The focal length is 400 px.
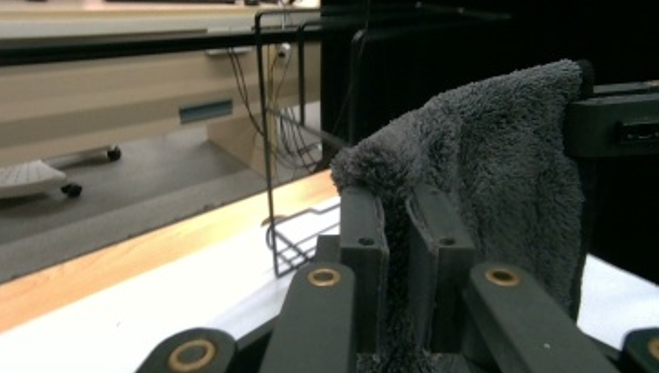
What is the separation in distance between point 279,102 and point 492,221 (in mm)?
1632

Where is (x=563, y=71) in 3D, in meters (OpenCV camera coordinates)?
(0.098, -0.048, 0.160)

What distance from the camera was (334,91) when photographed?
150.0 centimetres

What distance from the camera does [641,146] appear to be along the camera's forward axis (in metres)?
0.155

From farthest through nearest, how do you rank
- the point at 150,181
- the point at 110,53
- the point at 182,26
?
the point at 150,181 → the point at 182,26 → the point at 110,53

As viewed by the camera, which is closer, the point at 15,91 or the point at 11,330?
the point at 11,330

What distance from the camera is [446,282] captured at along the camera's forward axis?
0.073m

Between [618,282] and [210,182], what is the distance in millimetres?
1619

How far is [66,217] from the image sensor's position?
152.3cm

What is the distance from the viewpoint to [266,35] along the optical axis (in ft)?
3.898

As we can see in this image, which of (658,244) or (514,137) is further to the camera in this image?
(658,244)

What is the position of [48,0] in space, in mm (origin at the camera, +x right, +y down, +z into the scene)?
(-851, -563, 1247)

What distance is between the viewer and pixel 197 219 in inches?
21.42

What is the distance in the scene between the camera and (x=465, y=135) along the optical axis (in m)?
0.138

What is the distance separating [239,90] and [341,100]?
40.8cm

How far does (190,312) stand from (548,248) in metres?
0.329

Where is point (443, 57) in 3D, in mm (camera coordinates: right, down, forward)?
(391, -442, 1337)

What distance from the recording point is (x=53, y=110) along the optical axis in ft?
4.003

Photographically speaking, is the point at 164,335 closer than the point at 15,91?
Yes

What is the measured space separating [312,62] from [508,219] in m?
1.669

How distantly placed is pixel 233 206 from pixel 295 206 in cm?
8.8

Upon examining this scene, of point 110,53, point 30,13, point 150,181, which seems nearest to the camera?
point 110,53

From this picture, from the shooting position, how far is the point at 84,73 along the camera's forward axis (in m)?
1.230
